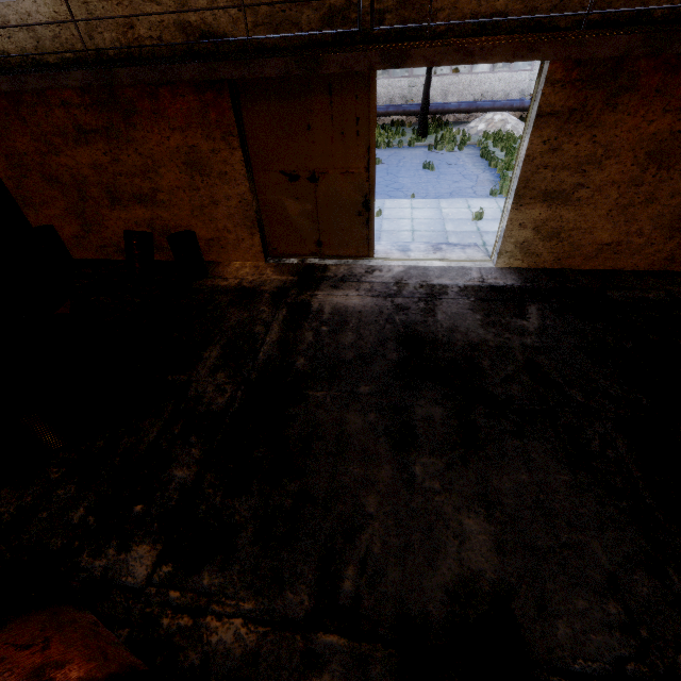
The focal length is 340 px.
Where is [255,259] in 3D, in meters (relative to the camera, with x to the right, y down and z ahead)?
(-2.16, -2.07, 8.68)

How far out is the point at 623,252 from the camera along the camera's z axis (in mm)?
7324

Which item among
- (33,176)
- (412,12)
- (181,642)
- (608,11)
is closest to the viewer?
(181,642)

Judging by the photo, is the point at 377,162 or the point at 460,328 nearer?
the point at 460,328

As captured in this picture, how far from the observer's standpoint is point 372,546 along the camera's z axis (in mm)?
3623

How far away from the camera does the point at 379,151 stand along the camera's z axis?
1902 centimetres

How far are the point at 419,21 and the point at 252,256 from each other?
5603 mm

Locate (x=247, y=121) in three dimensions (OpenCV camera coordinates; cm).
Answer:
(-190, -447, 696)

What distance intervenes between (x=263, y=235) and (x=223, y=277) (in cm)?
142

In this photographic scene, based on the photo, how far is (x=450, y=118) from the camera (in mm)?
24969

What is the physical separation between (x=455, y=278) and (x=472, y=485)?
16.0ft

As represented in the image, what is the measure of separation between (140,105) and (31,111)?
2.52m

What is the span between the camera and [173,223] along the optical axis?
27.4ft

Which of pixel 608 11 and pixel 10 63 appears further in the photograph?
pixel 10 63

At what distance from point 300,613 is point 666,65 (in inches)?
359

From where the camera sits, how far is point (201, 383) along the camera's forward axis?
18.3ft

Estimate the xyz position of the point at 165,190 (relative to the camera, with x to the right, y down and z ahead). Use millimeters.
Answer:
(-4032, -3444, 7844)

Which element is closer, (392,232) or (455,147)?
(392,232)

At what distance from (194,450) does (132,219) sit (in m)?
6.69

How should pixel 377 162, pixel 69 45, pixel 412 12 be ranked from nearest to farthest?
pixel 412 12
pixel 69 45
pixel 377 162

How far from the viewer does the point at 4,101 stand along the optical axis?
707 cm

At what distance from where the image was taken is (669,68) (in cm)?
539

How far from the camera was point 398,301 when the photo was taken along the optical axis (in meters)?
7.06
